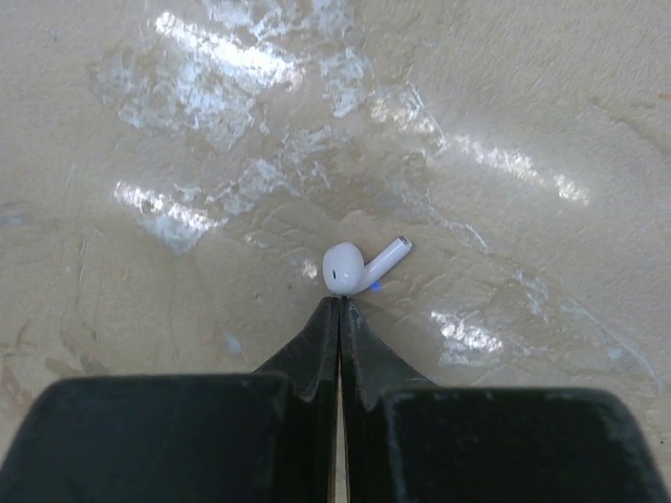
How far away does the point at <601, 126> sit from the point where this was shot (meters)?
0.13 m

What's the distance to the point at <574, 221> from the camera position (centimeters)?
14 cm

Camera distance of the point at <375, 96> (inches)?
5 in

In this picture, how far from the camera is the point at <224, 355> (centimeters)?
16 cm

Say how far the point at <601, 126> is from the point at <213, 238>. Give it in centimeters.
14 cm

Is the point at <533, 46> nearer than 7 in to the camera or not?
Yes

